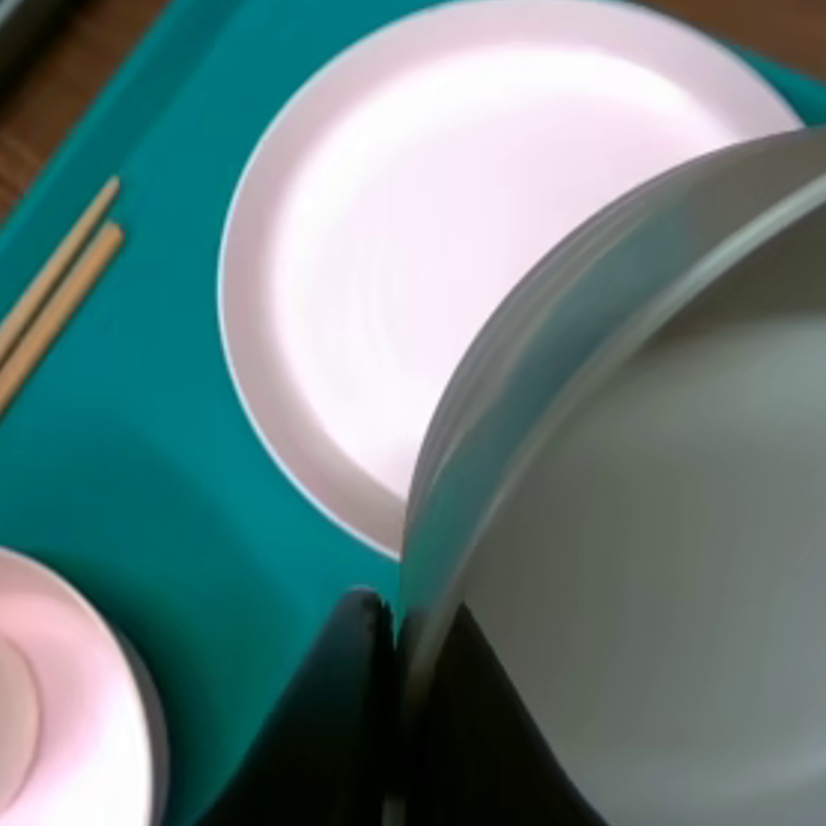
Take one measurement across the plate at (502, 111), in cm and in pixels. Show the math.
Real size ≈ 17.5 cm
Opposite edges: (253, 423), (641, 9)
Size in the image = sqrt((641 - 253)^2 + (423 - 9)^2) = 567 px
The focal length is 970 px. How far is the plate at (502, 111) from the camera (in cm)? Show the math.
Depth = focal length * real size / size in the image = 970 * 17.5 / 567 = 29.9 cm
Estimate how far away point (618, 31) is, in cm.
30.6
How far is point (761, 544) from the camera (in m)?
0.143
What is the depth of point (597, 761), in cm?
13.6
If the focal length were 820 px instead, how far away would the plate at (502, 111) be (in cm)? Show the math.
Depth = focal length * real size / size in the image = 820 * 17.5 / 567 = 25.3 cm
